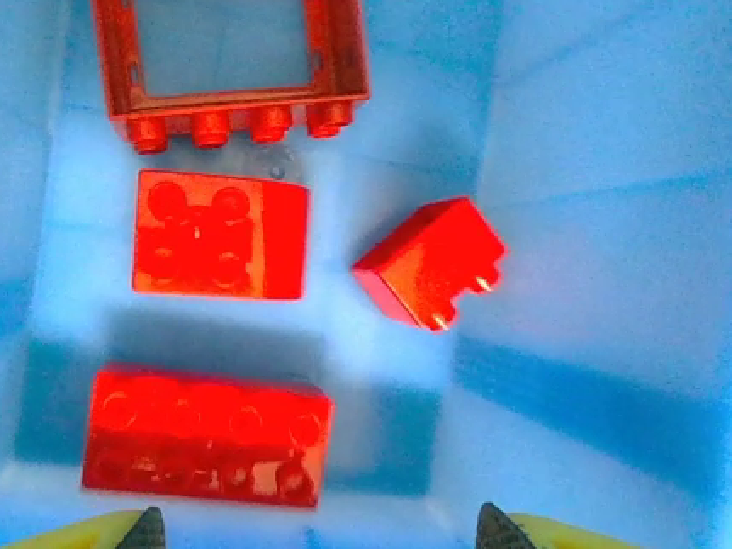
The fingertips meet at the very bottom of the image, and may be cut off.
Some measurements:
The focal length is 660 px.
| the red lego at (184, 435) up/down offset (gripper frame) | 0.035 meters down |
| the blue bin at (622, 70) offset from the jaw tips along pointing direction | 0.086 meters |
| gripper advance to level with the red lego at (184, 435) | 0.068 meters |
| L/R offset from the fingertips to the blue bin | 0.065 meters to the right |
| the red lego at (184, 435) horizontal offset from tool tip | 0.036 meters to the left |
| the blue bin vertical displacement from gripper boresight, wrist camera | 0.053 meters up |
